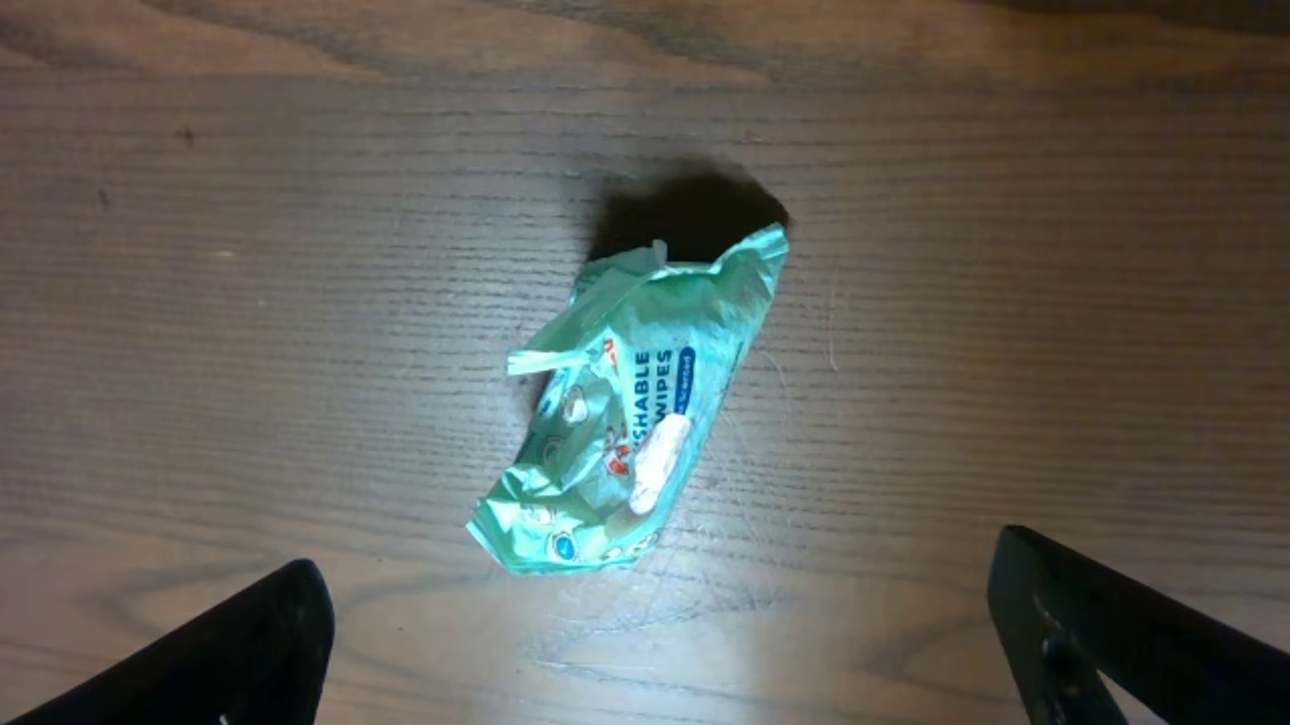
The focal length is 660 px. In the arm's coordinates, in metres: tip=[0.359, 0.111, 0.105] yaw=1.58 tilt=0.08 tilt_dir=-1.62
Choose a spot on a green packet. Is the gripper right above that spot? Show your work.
Green packet: at (641, 349)
Where the gripper would land: (663, 385)
Error right in the image ≈ -0.005 m
Error up in the image ≈ 0.009 m
Image right, in the arm's axes = (cos(yaw), sin(yaw)) = (cos(1.58), sin(1.58)) = (-0.009, 1.000)
Image up, in the arm's axes = (-sin(yaw), cos(yaw)) = (-1.000, -0.009)
Move = error right · image right + error up · image up = -0.005 · (-0.009, 1.000) + 0.009 · (-1.000, -0.009) = (-0.009, -0.005) m
Goal = tip + move = (0.359, 0.111) + (-0.009, -0.005) = (0.350, 0.106) m
Length of the move = √((-0.009)² + (-0.005)²) = 0.010 m
Lined up (within 0.02 m)? 0.010 < 0.02, so yes
